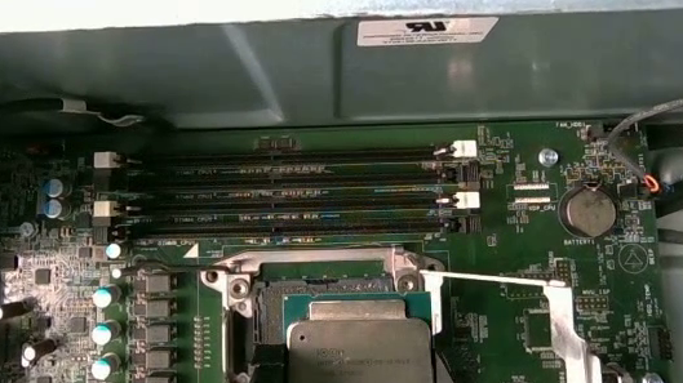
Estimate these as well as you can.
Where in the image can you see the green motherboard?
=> <530, 169>
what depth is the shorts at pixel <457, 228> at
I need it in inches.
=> I don't see the shorts anywhere in the frame.
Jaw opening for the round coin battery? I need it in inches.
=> roughly 1 inch
